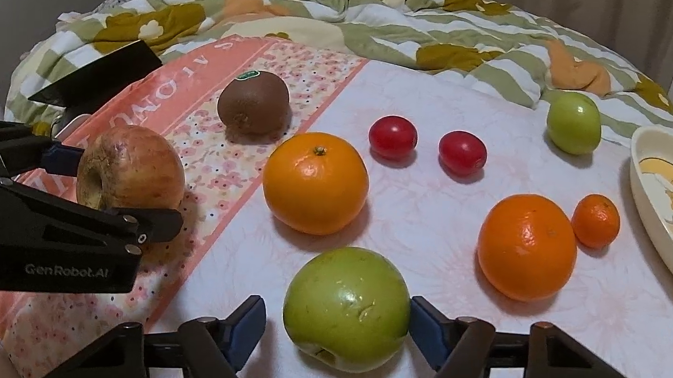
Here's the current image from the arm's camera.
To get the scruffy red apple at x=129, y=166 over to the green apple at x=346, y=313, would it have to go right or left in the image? Right
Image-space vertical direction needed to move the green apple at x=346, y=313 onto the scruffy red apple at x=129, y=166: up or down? Up
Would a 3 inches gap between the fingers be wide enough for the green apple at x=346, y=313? Yep
